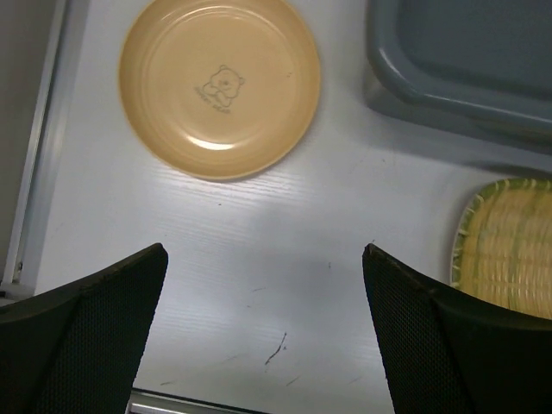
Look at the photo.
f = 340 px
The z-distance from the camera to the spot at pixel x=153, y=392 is 14.1 inches.
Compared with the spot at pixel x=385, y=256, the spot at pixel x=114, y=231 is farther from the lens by 9.0 inches.
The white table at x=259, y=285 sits 13.9 inches from the camera.
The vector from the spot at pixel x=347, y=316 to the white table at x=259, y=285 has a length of 3.9 inches.
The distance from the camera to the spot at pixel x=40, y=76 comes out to 13.8 inches.
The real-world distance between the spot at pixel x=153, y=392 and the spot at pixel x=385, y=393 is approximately 9.8 inches.
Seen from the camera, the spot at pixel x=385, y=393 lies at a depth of 14.1 inches.
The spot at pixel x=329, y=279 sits 14.0 inches from the camera.
